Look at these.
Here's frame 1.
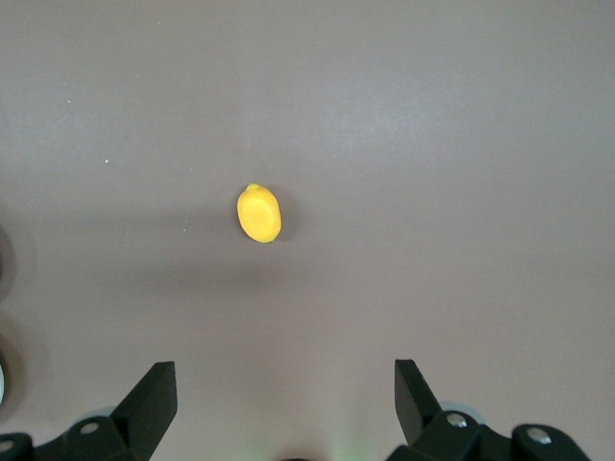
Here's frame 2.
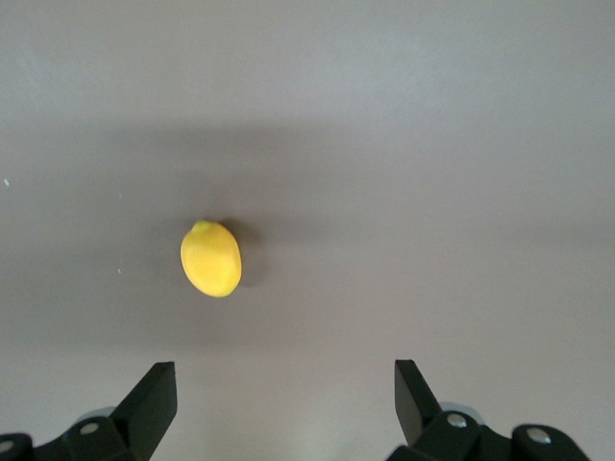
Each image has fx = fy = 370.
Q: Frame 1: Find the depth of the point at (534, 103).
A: approx. 55.7cm
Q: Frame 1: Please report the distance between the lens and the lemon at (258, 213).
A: approx. 54.4cm
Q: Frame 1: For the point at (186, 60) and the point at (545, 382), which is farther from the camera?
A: the point at (545, 382)
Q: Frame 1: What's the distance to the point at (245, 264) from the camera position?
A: approx. 61.3cm
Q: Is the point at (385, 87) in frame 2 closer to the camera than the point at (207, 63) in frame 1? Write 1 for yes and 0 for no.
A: 1
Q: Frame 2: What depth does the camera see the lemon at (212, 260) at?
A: approx. 40.6cm
